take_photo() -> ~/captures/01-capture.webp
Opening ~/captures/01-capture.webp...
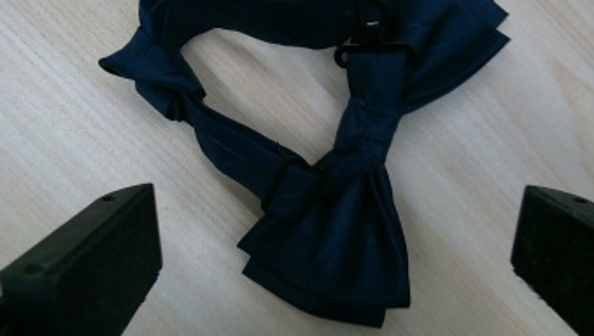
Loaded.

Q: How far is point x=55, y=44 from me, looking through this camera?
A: 13 cm
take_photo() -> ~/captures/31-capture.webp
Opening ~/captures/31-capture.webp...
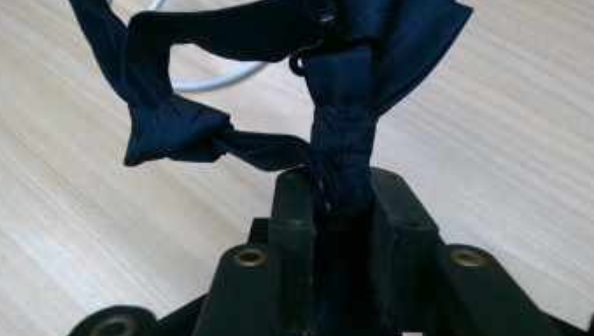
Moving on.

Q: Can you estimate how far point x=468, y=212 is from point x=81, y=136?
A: 23 cm
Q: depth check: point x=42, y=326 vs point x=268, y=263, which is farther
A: point x=42, y=326
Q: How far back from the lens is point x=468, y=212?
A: 20 cm
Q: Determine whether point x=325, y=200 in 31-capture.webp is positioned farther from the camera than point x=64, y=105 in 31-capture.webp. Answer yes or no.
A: no
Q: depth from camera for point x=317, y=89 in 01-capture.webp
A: 13 cm
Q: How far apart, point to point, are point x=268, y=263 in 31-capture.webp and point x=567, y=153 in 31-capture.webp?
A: 21 cm
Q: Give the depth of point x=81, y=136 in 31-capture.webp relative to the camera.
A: 23 cm
